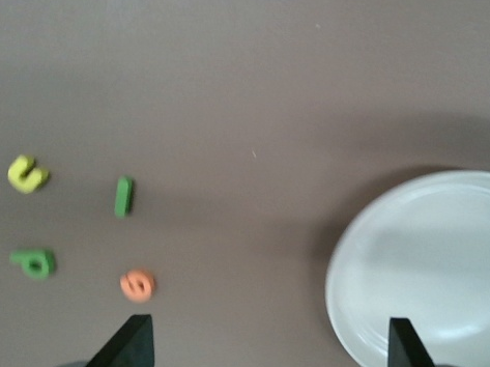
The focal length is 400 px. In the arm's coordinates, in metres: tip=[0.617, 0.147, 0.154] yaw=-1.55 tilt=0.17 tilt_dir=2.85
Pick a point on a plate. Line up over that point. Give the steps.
Plate: pixel (469, 254)
Spot straight below the gripper: (295, 200)
Error right in the image ≈ 0.140 m
Error up in the image ≈ -0.045 m
Image right, in the arm's axes = (cos(yaw), sin(yaw)) = (cos(-1.55), sin(-1.55)) = (0.021, -1.000)
Image up, in the arm's axes = (-sin(yaw), cos(yaw)) = (1.000, 0.021)
Move = error right × image right + error up × image up = 0.140 × (0.021, -1.000) + (-0.045) × (1.000, 0.021) = (-0.042, -0.141) m
Target = tip + move = (0.617, 0.147) + (-0.042, -0.141) = (0.575, 0.006) m
Length of the move = √((-0.042)² + (-0.141)²) = 0.147 m
Lined up to begin with (within 0.02 m)? 0.147 ≥ 0.02, so no
